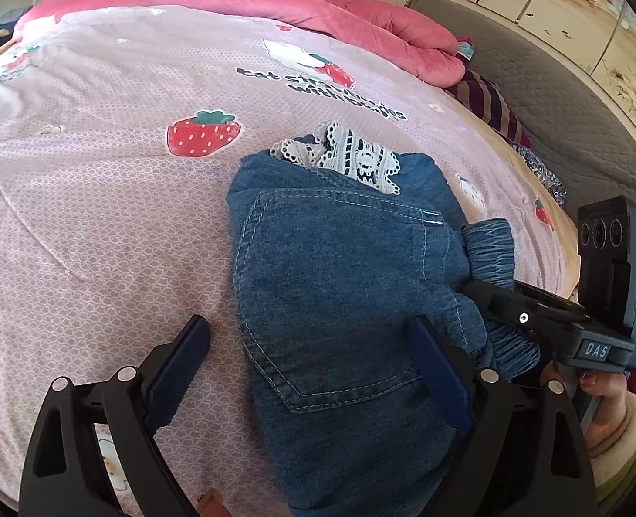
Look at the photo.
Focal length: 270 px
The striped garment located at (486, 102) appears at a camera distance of 79 cm.
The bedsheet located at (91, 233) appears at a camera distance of 10 cm.
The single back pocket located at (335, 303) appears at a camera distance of 11 cm.
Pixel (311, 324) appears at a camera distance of 11 cm.
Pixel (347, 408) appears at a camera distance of 10 cm.
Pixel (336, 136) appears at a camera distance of 15 cm.
